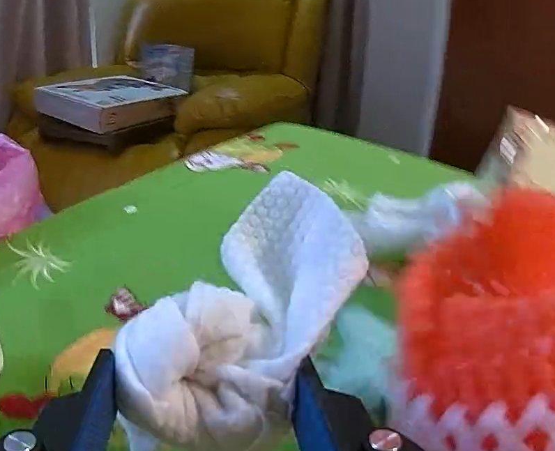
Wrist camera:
Report the depth value at the spot at (275, 58).
In this image, the depth of the spot at (275, 58) is roughly 144.6 centimetres.
depth from camera for the spot at (233, 417)
The camera is separated from the spot at (233, 417) by 10.2 centimetres.
Find the distance between the spot at (526, 33) and the camera.
The scene depth at the spot at (526, 33) is 56.8 centimetres.
Tell me the distance from the viewpoint to the spot at (432, 85).
The spot at (432, 85) lies at roughly 140.8 centimetres from the camera.
Is the spot at (238, 187) more distant from the camera than 20 centimetres?
Yep.
How far from the camera would you say the spot at (149, 274) is?
From the lens, the spot at (149, 274) is about 28.2 centimetres away.
